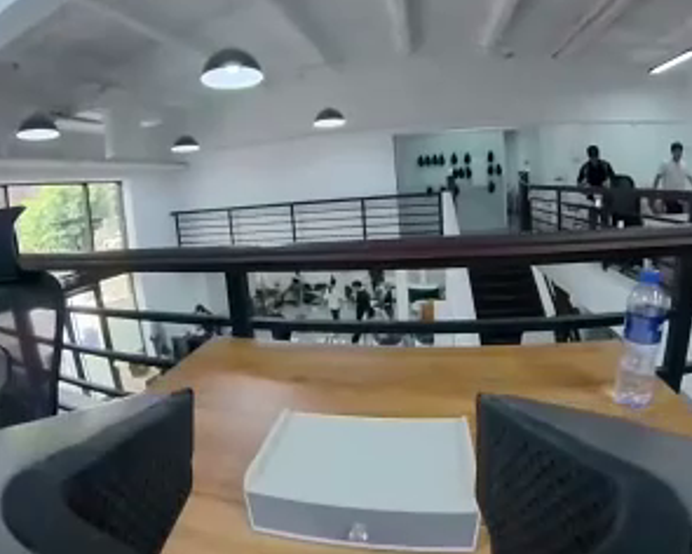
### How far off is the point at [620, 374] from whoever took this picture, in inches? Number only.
21.0

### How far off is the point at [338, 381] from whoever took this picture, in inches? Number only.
27.7

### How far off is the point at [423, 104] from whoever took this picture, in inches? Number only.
237.0

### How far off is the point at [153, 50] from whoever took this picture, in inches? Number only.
162.3

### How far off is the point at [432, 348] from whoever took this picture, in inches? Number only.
31.9

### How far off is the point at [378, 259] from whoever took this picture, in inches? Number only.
35.9

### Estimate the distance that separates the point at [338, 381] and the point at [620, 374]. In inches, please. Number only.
20.4

